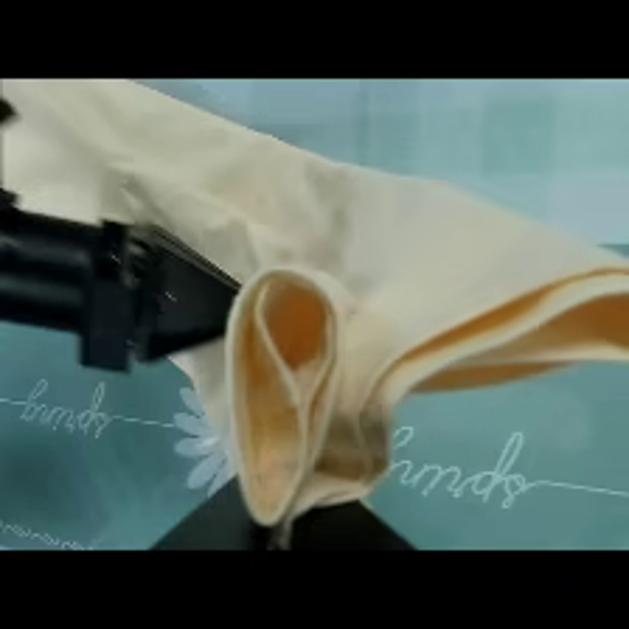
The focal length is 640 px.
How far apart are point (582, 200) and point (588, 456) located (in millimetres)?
142

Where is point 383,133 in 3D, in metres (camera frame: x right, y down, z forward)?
(0.069, -0.136, 0.405)

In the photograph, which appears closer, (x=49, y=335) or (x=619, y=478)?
(x=619, y=478)

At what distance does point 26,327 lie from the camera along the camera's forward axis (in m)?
0.56

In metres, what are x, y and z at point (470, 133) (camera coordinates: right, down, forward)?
(0.117, -0.128, 0.381)

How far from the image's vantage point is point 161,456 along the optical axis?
19.66 inches

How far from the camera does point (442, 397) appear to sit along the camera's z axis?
1.309 feet

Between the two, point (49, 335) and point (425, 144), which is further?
point (49, 335)

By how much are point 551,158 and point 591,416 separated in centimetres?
14.7

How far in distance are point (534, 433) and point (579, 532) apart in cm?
5.9

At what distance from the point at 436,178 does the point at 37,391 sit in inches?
14.67

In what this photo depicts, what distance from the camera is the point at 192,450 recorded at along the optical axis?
1.596 ft

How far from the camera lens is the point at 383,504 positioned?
41.9cm

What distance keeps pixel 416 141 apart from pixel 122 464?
0.33 meters

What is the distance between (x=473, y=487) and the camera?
39.2 cm

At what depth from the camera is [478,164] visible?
38.1cm

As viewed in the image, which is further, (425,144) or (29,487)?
(29,487)

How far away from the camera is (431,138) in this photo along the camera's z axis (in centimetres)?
39.2

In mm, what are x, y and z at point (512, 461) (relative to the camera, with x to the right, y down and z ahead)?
(142, 67, 382)

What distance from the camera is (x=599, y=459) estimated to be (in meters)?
0.36

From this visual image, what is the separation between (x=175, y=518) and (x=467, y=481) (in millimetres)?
225
